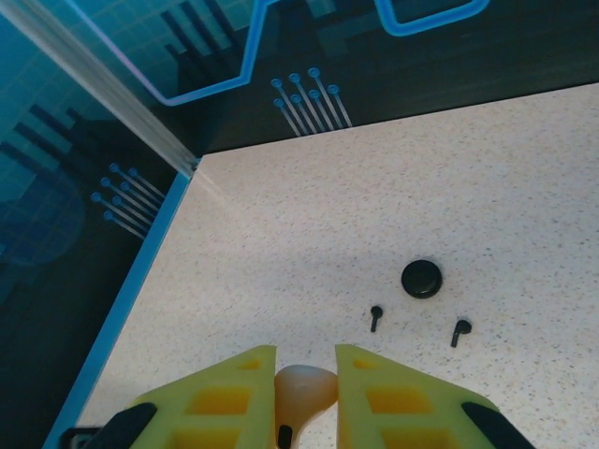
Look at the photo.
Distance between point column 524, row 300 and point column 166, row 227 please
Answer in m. That's roughly 0.672 m.
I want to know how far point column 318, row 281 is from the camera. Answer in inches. 20.8 in from the camera.
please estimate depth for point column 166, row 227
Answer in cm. I'd estimate 79.3 cm.
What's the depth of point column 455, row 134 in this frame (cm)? The depth is 55.4 cm.
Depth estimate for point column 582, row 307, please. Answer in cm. Its depth is about 36.5 cm.
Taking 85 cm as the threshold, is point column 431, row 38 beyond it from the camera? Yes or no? no
